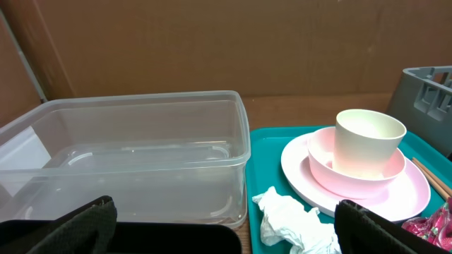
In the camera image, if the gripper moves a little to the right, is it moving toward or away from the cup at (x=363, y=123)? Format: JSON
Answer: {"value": "toward"}
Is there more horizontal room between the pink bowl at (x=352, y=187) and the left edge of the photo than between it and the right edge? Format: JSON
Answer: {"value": "yes"}
